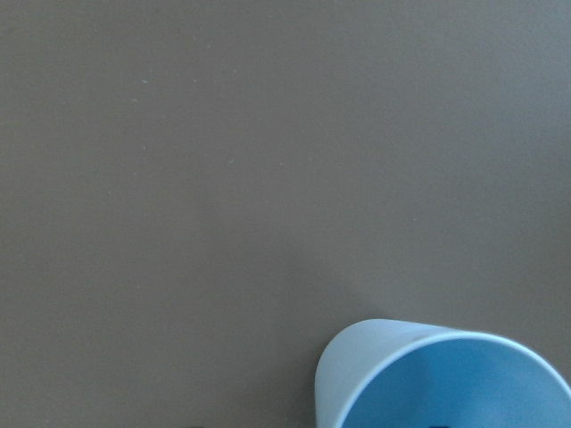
what depth is the surface at (440, 270) at
A rough figure will do. Spell it out.
one hundred ninety-six millimetres

dist the surface at (338, 254) to the surface at (351, 284)? A rough figure will do. Spell it out.
fifteen millimetres

What is the depth value of the surface at (351, 284)? A rough figure will do. Spell it out.
one hundred ninety-two millimetres

The surface at (325, 243) is how far from the camera? A rough figure will do. Spell it out.
one hundred ninety-two millimetres

distance the surface at (183, 389) and the surface at (366, 241)
A rough figure will do. Spell it out.
one hundred five millimetres

Work out how far the surface at (87, 127) is from the camera's viewpoint. A rough figure will do. Spell it out.
one hundred eighty-eight millimetres

Depth of the surface at (366, 241) from the viewer? A rough figure will do. Spell it out.
one hundred ninety-four millimetres

